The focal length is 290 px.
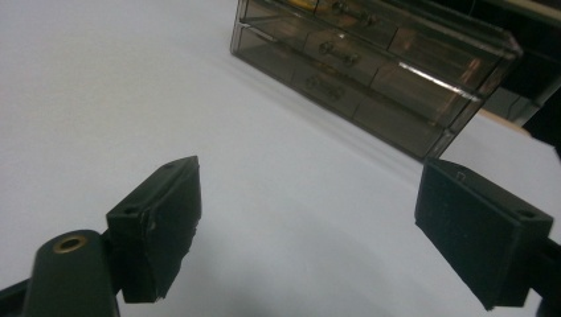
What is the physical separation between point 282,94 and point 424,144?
0.441ft

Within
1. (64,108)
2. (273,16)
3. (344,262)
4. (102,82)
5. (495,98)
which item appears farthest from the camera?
(495,98)

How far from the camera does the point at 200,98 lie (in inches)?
9.32

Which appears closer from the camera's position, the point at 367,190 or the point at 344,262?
the point at 344,262

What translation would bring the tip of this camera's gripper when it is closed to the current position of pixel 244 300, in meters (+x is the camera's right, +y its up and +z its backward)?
(-0.025, -0.057, -0.016)

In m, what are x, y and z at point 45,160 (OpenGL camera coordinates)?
(-0.127, -0.001, -0.155)

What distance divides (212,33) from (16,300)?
13.47 inches

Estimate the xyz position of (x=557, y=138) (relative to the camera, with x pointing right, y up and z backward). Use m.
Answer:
(1.651, 0.120, -1.701)

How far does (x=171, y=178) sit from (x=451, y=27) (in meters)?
0.219

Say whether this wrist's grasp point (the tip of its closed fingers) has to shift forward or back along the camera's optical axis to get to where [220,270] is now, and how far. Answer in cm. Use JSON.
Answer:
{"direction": "forward", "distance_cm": 2.3}

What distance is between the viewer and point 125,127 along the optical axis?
0.189m

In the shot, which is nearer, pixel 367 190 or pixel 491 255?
pixel 491 255

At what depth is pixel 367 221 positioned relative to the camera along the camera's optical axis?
7.23 inches

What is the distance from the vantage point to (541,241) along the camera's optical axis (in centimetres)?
6.2

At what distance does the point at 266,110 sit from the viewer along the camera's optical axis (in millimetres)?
250

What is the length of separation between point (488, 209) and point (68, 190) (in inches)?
6.91

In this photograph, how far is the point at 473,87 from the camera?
0.208m

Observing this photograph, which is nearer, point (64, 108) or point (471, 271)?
point (471, 271)

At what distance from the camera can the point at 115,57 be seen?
0.249 meters

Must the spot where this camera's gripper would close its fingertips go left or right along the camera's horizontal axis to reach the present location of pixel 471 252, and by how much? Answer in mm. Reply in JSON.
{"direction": "right", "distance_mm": 41}

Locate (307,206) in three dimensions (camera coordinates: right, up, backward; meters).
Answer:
(0.017, -0.030, -0.179)

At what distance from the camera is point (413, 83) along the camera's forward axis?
0.228 metres

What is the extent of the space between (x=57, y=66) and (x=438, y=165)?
0.265 m

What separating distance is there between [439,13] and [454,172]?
289 millimetres

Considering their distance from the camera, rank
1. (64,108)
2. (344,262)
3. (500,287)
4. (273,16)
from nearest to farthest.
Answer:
(500,287) → (344,262) → (64,108) → (273,16)

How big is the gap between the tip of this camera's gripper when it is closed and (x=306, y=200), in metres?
0.075

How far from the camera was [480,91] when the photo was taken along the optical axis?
0.206 metres
